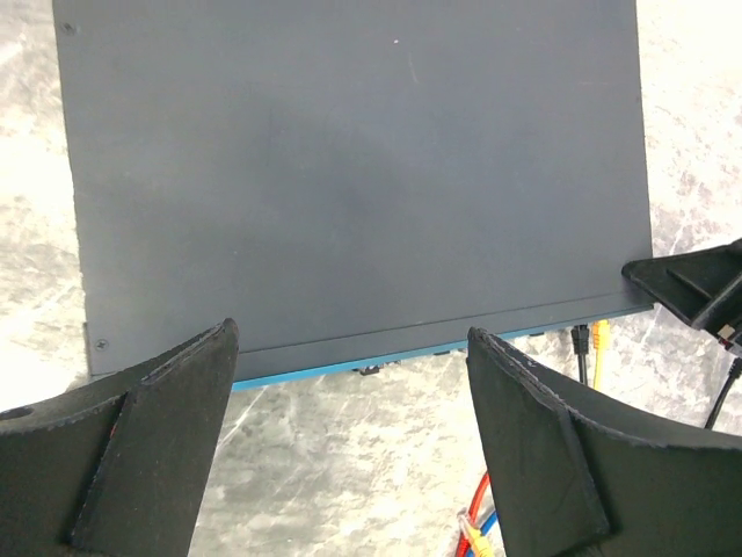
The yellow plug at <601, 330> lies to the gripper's right.
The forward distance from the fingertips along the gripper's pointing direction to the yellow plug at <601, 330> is 14.2 centimetres.
